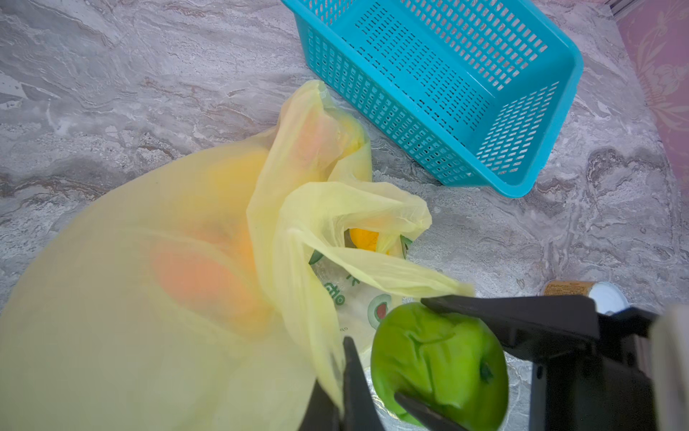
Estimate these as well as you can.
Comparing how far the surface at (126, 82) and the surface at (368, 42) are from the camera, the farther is the surface at (368, 42).
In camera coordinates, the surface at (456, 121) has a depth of 39 cm.
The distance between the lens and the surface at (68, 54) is 29 cm.
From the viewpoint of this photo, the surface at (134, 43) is 31 cm away.
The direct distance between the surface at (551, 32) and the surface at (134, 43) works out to 56 cm.
